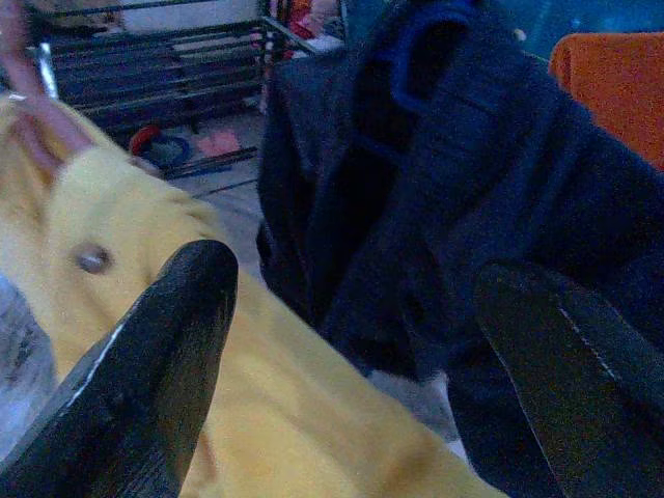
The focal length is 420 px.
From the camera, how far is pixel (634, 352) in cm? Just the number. 6.4
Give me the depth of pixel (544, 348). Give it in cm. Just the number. 7.8
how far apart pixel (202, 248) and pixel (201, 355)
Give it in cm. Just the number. 2.6
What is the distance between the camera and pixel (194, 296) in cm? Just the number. 7.5
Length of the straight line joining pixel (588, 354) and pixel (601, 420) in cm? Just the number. 1.0
